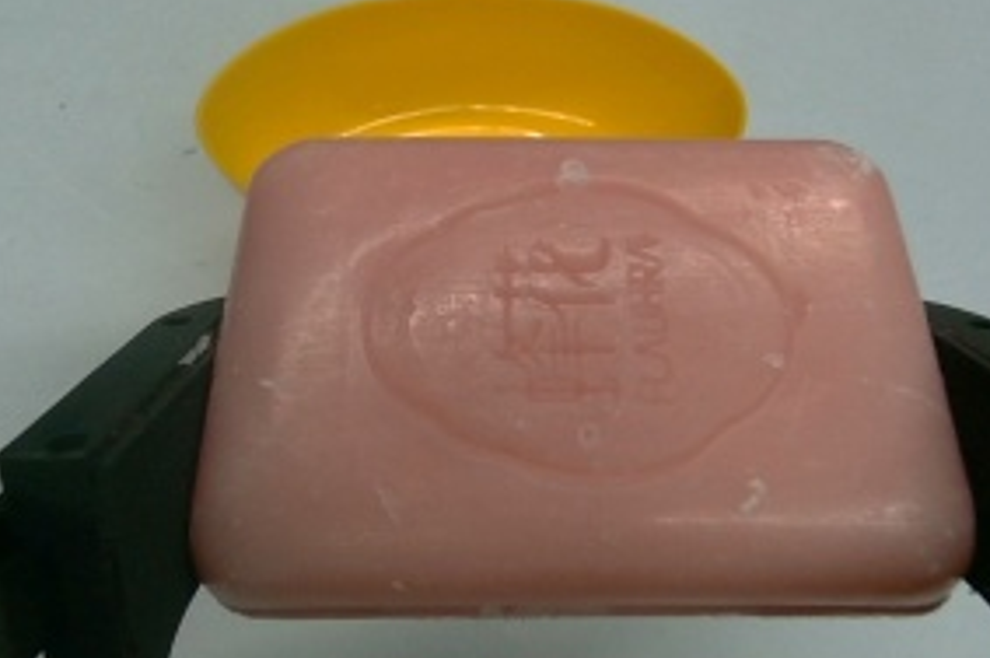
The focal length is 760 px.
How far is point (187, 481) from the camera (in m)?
0.073
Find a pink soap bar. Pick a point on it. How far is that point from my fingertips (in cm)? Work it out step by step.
Where the fingertips would meet: pixel (554, 344), depth ≈ 11.4 cm
Pink soap bar: pixel (578, 404), depth ≈ 7.2 cm
Forward = object depth − fingertip depth = 7.2 − 11.4 = -4.2 cm
Right of the fingertips ≈ -0.1 cm
Down from the fingertips ≈ 0.3 cm
Distance = √(forward² + right² + down²) = √((-4.2)² + (-0.1)² + 0.3²) = 4.2 cm
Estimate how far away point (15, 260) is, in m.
0.205
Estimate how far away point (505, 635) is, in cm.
17.2
